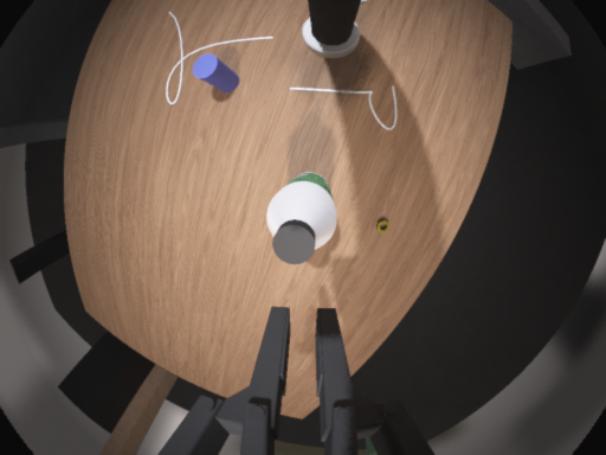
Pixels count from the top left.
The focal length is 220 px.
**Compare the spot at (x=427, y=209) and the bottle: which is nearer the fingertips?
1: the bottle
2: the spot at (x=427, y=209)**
1

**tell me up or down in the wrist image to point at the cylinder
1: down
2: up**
2

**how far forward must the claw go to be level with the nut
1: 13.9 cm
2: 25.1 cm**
2

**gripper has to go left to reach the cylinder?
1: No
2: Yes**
2

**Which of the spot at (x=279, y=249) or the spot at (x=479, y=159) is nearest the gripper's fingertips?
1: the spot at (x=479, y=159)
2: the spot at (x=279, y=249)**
2

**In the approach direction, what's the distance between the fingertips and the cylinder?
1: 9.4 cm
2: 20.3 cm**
2

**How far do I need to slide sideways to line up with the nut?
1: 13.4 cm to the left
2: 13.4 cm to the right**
2

